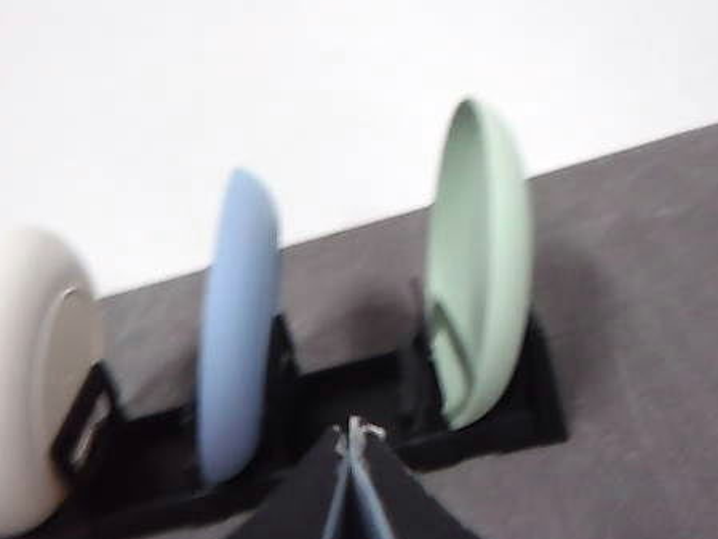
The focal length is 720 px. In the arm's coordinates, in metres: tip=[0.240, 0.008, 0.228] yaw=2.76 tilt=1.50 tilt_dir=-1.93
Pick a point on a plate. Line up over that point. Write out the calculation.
Plate: pixel (23, 376)
Where the gripper would land: below the picture
Error right in the picture ≈ -0.206 m
Error up in the picture ≈ 0.228 m
Picture right, in the arm's axes = (cos(yaw), sin(yaw)) = (cos(2.76), sin(2.76)) = (-0.928, 0.372)
Picture up, in the arm's axes = (-sin(yaw), cos(yaw)) = (-0.372, -0.928)
Move = error right · picture right + error up · picture up = -0.206 · (-0.928, 0.372) + 0.228 · (-0.372, -0.928) = (0.106, -0.288) m
Goal = tip + move = (0.240, 0.008) + (0.106, -0.288) = (0.346, -0.280) m
Length of the move = √(0.106² + (-0.288)²) = 0.307 m
Lined up already (within 0.02 m)? 0.307 ≥ 0.02, so no
